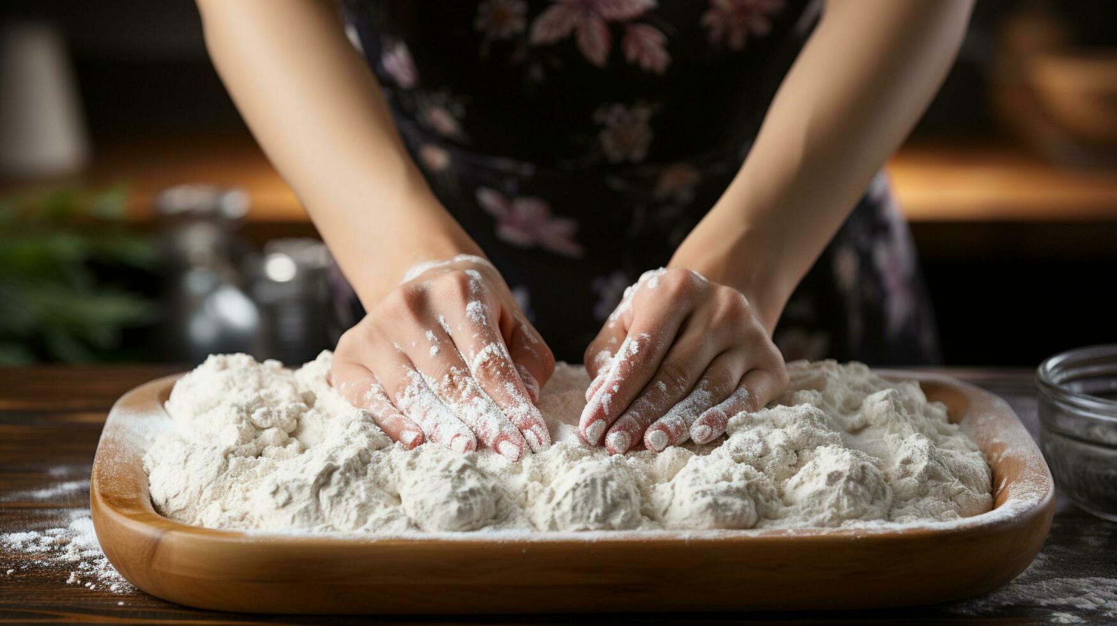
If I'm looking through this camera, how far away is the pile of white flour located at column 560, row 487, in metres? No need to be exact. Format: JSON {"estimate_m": 0.76}
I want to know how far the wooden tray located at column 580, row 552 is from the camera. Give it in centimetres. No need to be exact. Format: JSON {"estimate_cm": 73}
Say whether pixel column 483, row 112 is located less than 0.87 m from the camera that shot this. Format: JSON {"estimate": false}
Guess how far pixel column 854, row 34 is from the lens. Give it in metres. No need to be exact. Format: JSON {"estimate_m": 0.99}
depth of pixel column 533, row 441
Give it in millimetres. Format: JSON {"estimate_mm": 819}
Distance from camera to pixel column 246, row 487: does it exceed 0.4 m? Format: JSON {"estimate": true}
